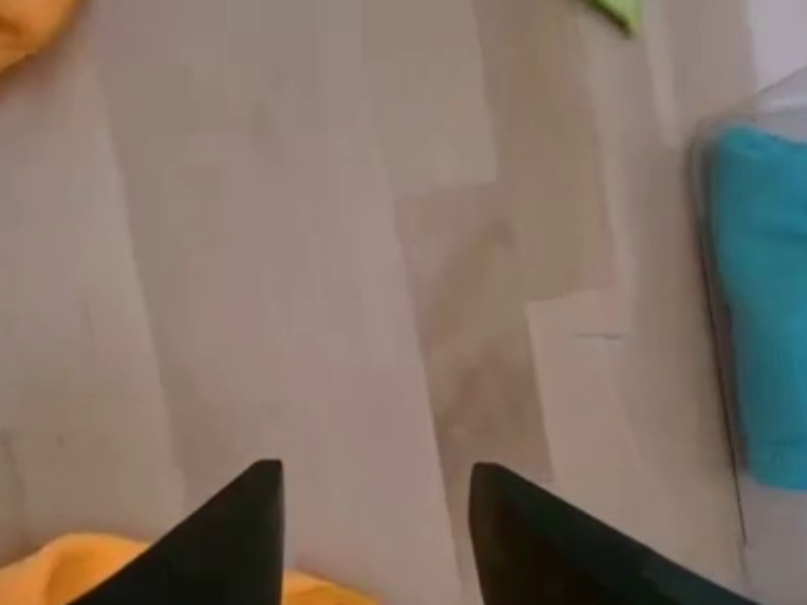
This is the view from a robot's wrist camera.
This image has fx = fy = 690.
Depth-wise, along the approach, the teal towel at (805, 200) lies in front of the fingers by 191 millimeters.
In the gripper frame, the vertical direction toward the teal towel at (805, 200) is up.
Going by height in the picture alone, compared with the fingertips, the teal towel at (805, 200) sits higher.
